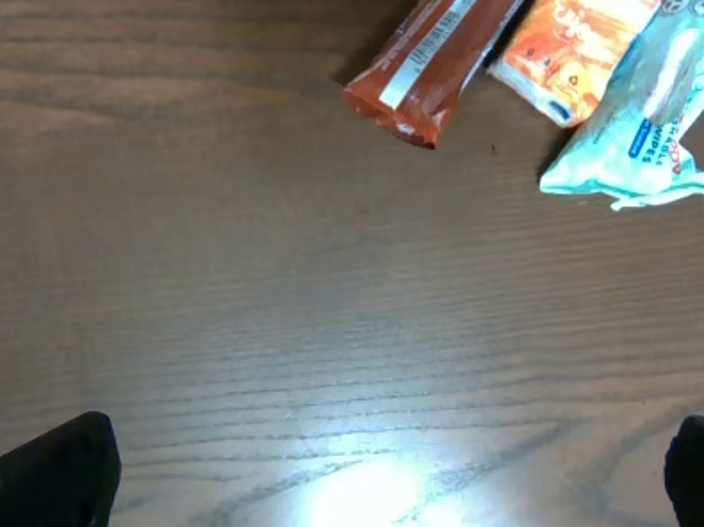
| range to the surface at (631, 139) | 0.251 meters |
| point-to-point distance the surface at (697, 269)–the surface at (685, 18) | 0.130 meters |
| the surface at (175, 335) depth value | 0.285 meters |
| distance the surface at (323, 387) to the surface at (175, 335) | 0.076 meters |
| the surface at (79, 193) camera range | 0.280 meters |
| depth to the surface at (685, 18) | 0.250 meters |
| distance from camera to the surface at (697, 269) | 0.300 meters |
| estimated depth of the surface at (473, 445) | 0.297 meters |
